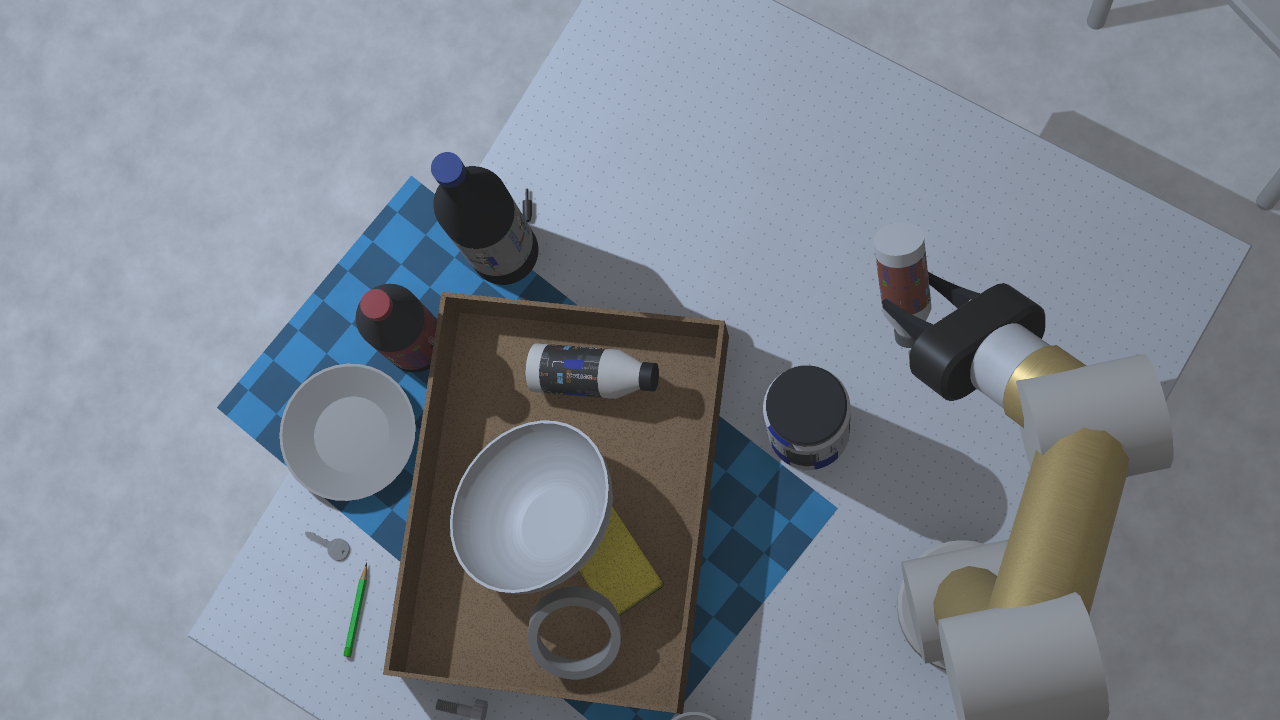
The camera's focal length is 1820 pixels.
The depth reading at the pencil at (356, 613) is 1.92 m.
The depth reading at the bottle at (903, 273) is 1.68 m.
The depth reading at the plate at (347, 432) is 1.96 m.
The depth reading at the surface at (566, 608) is 1.90 m.
